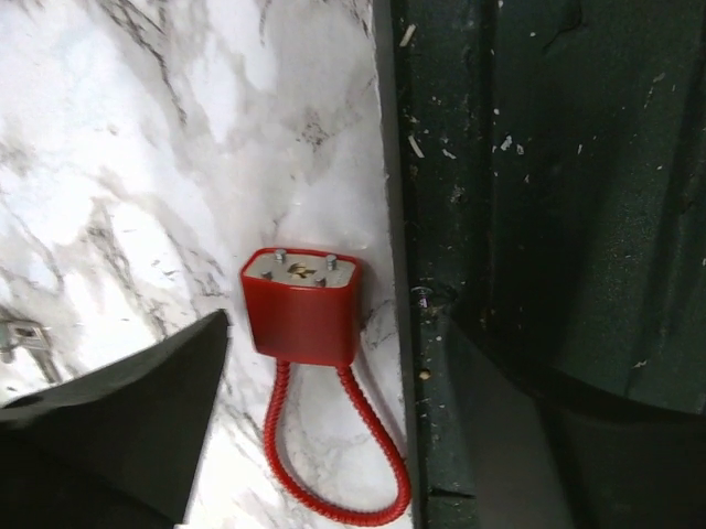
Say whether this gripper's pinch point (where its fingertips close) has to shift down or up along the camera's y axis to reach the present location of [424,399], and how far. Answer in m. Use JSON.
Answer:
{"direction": "down", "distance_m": 0.032}

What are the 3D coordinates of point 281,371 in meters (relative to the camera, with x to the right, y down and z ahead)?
(-0.026, 0.036, 0.152)

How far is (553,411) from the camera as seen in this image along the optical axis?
73 mm

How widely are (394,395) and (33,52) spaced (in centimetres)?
16.1

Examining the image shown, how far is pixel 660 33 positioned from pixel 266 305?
0.111 metres

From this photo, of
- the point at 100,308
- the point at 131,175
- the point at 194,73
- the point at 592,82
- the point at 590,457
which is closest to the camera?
the point at 590,457

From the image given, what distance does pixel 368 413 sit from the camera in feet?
0.504

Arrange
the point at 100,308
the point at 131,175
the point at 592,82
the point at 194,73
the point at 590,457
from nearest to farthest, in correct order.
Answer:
the point at 590,457
the point at 592,82
the point at 194,73
the point at 131,175
the point at 100,308

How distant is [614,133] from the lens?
0.314 ft

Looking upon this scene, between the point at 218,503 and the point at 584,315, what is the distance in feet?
0.705

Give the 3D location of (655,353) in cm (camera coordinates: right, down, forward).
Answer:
(8.1, 2.3, 11.6)

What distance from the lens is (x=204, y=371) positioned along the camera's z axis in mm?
128

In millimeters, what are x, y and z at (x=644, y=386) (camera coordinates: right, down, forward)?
(82, 33, 122)

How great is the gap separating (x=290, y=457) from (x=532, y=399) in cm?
14.2

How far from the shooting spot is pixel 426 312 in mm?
147

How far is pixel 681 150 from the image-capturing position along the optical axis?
9.3 centimetres

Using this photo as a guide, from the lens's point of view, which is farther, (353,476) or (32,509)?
(353,476)

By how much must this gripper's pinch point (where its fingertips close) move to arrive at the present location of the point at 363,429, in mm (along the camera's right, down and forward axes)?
(9, 44, 19)

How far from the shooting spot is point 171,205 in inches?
5.67

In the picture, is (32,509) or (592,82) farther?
(592,82)

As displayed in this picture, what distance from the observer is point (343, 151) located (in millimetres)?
116

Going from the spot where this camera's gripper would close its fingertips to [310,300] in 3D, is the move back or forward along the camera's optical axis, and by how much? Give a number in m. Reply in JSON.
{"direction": "back", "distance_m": 0.029}

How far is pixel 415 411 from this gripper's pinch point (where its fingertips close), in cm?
4.9

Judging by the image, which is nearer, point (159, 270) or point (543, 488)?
point (543, 488)

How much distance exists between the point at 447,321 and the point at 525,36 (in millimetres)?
87

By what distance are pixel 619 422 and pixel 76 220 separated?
0.180 m

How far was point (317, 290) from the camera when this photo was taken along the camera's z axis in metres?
0.118
